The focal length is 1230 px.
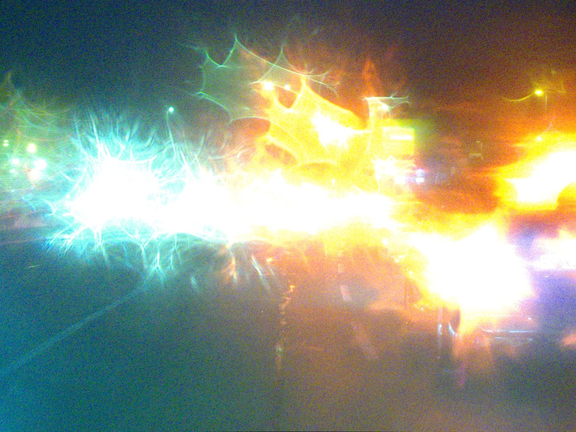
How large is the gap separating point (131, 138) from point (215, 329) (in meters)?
40.3

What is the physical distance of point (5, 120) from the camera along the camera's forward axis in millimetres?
58689

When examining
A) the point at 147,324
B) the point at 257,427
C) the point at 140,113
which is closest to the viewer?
the point at 257,427

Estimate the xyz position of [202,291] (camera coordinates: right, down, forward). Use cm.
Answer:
(-128, 112, 1842)

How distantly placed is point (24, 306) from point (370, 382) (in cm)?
750

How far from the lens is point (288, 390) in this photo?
9541 mm

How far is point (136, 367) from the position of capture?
34.6 ft

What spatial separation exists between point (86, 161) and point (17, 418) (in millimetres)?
49983

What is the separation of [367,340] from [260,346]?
121cm

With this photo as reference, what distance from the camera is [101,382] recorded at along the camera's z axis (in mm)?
9752

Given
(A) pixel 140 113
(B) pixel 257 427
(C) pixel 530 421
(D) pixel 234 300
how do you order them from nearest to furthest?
(B) pixel 257 427
(C) pixel 530 421
(D) pixel 234 300
(A) pixel 140 113

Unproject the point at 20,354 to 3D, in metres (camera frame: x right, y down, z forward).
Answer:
(-2.41, 1.24, 11.13)

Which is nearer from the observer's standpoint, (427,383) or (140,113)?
(427,383)

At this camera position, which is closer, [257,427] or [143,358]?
[257,427]

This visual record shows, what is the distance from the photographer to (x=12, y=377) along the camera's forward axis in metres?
10.2

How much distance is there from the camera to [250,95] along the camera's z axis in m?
64.1

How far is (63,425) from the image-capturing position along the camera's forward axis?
7924 millimetres

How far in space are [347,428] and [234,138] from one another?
186ft

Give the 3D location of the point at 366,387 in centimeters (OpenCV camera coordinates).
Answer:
(61, 133, 959)

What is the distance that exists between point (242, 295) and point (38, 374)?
852 cm

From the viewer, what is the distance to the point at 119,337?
42.8 ft

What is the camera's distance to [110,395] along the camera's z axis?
918cm

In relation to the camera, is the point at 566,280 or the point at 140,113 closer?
the point at 566,280
